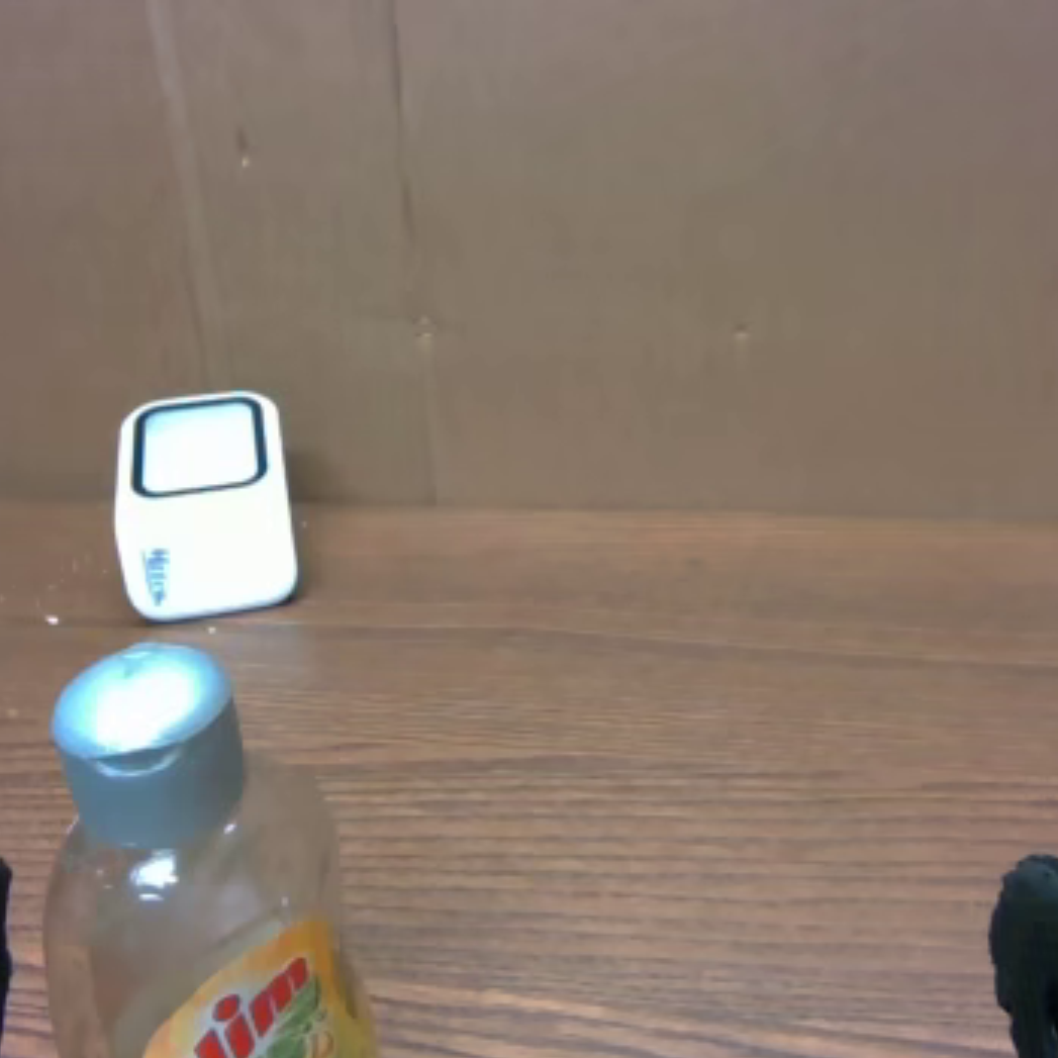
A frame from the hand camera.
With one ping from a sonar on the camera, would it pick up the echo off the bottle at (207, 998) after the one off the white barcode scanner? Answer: no
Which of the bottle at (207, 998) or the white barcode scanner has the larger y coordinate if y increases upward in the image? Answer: the white barcode scanner
